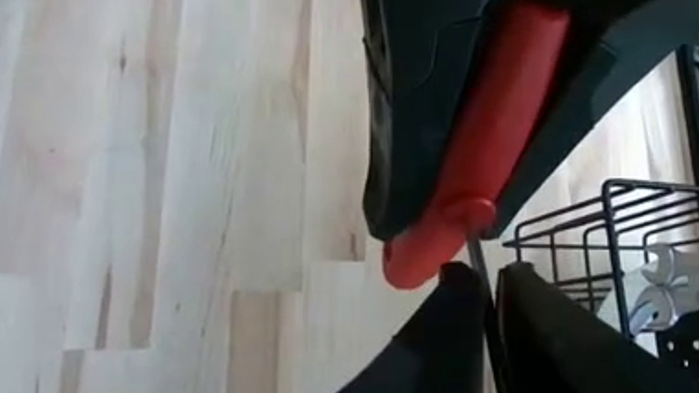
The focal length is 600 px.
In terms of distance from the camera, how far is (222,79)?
1.352 feet

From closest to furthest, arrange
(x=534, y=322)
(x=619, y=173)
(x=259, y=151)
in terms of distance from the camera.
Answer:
(x=534, y=322) < (x=259, y=151) < (x=619, y=173)

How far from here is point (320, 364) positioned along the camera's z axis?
38.4 centimetres

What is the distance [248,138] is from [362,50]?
11.1 cm

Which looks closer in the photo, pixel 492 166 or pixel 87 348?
pixel 492 166

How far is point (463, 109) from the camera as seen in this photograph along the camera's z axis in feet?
0.342

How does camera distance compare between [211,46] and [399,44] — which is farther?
[211,46]

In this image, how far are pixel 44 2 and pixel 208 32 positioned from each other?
0.096m

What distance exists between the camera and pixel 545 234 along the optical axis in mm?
444

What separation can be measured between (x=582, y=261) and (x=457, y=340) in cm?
42.0

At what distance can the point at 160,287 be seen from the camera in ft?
1.216

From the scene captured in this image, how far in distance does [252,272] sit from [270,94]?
0.122m

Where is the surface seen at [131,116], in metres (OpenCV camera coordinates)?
(-0.134, -0.050, 0.390)

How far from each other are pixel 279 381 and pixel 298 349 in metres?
0.021

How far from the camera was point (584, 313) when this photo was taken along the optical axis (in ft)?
0.257

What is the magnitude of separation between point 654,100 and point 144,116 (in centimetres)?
43.3

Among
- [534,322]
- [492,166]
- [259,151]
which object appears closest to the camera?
[534,322]

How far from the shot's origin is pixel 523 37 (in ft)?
0.313

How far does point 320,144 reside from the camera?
42.0 cm

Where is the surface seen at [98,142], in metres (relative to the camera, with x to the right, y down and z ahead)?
(-0.149, -0.033, 0.381)

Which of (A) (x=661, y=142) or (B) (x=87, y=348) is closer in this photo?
(B) (x=87, y=348)

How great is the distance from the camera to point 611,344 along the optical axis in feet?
0.224

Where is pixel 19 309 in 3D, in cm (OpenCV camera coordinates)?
(-17.7, 6.1, 34.9)
